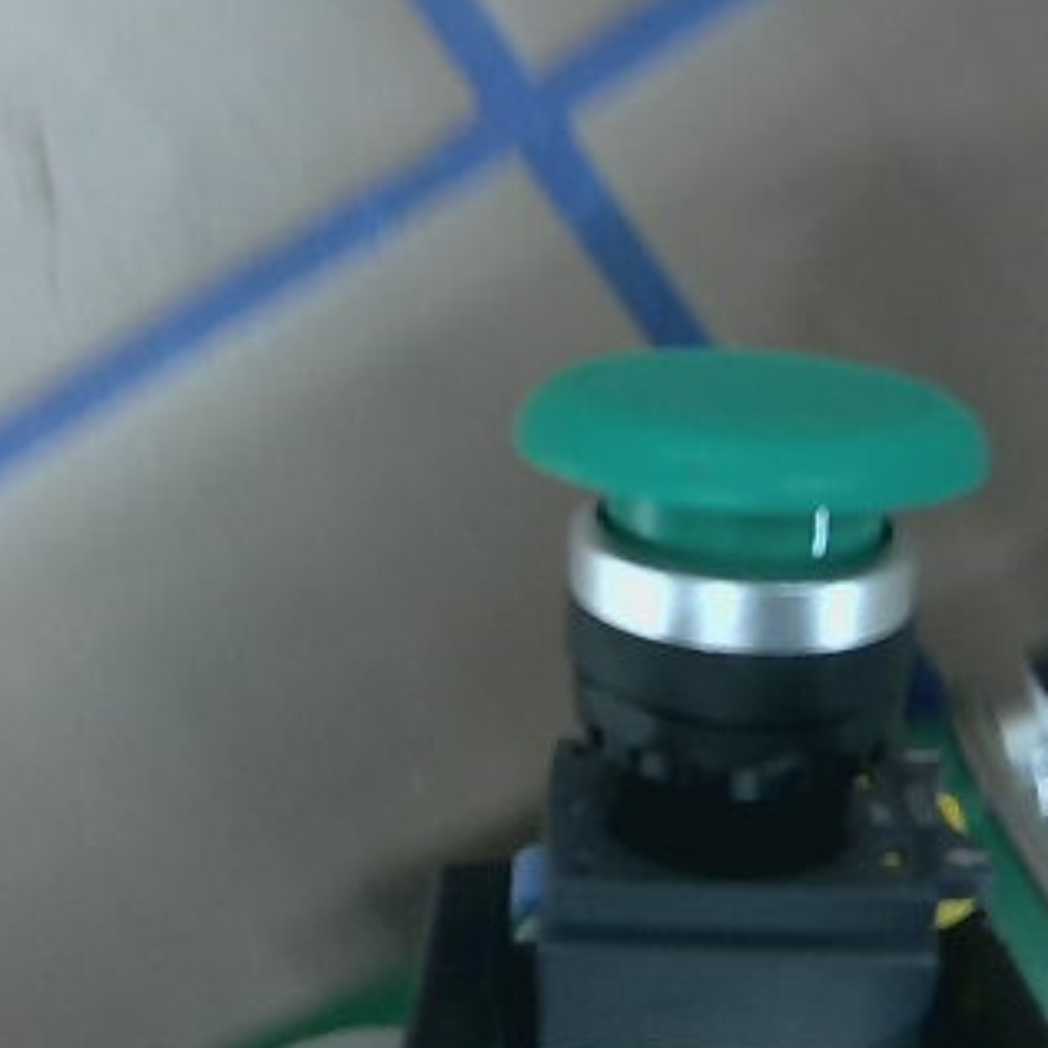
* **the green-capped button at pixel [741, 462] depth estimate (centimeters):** 13
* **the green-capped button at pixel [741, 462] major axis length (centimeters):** 4
